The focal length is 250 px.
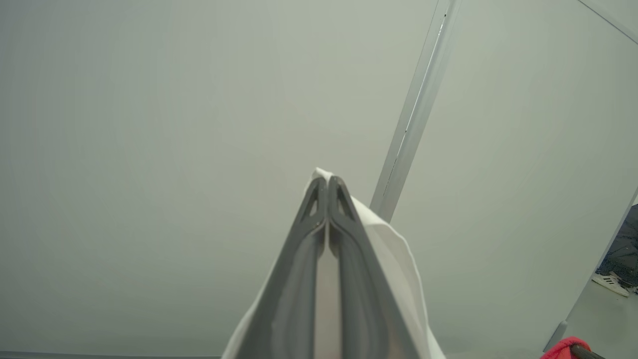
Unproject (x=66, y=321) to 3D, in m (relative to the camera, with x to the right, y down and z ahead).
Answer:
(-0.570, 0.342, 0.513)

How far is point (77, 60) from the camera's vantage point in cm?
40.6

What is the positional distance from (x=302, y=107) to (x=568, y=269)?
122.1cm

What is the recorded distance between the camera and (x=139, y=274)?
529 mm

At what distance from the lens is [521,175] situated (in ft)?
2.360

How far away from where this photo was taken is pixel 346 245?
7.1cm

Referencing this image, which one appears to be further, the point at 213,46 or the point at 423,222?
the point at 423,222

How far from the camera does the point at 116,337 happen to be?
0.551 m

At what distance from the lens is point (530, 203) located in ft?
2.491

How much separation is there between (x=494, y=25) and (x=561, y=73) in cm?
28.0

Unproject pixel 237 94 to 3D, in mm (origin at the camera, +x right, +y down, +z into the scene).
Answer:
(-161, -154, 489)

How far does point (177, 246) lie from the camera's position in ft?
1.752

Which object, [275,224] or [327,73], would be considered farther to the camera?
[275,224]

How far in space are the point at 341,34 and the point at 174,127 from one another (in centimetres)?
38.8

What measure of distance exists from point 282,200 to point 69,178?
41.7 centimetres

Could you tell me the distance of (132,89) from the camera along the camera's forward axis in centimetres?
44.0

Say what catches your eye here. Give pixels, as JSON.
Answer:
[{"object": "shoe", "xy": [613, 281]}, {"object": "garment", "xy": [394, 249]}]

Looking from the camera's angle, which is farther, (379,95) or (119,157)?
(379,95)
